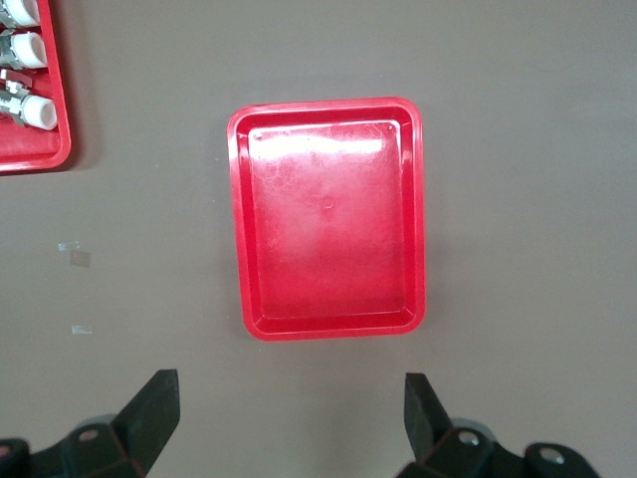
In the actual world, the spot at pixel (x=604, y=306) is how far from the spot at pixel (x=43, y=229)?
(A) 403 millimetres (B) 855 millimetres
(B) 855 millimetres

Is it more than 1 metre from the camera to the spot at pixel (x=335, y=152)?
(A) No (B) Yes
(A) No

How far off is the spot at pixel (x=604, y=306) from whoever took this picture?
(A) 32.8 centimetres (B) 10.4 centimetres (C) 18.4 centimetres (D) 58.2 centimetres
(D) 58.2 centimetres

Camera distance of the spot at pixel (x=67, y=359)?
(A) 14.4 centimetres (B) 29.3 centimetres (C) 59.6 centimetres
(C) 59.6 centimetres

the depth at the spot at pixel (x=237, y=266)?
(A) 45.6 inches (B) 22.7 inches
(B) 22.7 inches

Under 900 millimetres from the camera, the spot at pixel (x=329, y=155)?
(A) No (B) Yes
(B) Yes

